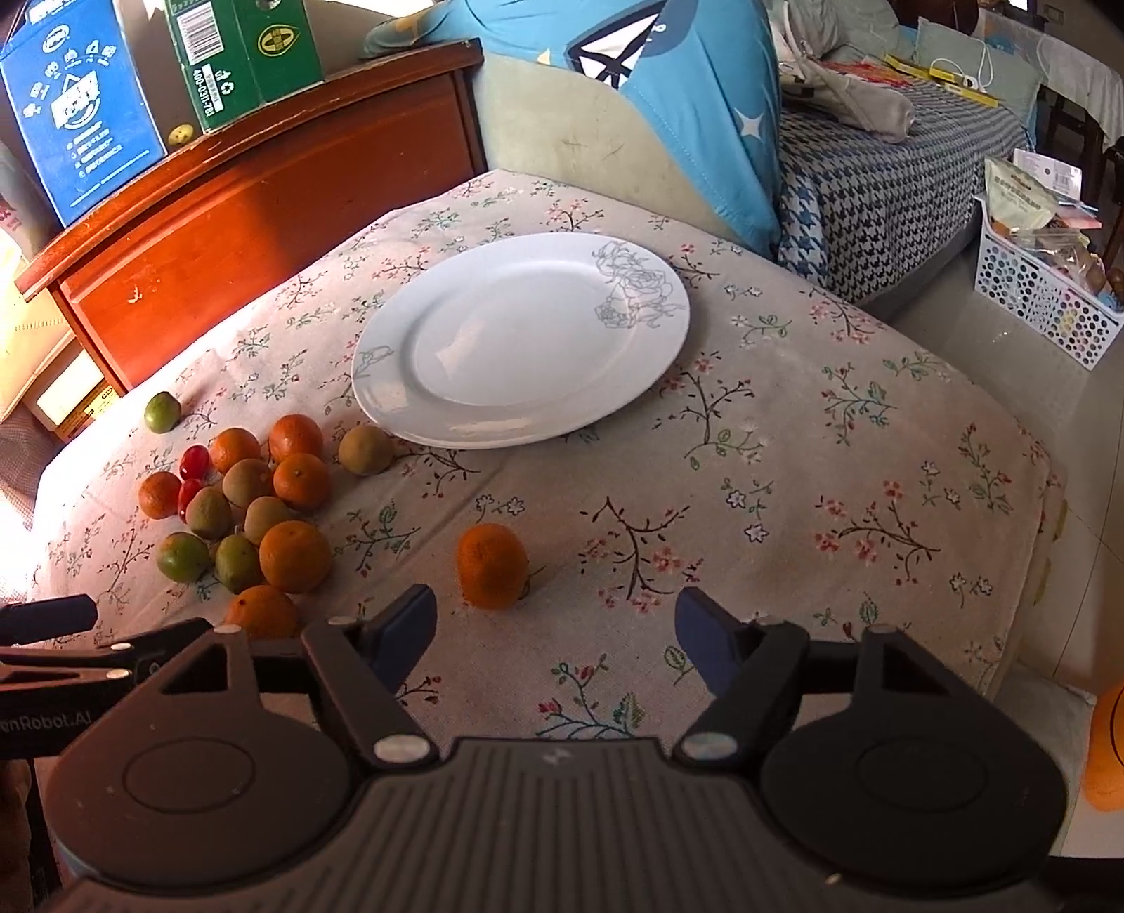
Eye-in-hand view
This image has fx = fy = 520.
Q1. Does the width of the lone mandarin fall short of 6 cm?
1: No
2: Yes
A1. 2

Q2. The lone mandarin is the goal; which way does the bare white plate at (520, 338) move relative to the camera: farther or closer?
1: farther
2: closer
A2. 2

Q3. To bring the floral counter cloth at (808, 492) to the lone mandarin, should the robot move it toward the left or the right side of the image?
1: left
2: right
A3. 1

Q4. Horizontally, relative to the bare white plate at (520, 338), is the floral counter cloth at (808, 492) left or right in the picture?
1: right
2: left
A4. 1

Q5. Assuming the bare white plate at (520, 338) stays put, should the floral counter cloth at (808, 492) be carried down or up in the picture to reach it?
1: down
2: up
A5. 2

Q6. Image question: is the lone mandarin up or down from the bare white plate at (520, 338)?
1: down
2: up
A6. 1

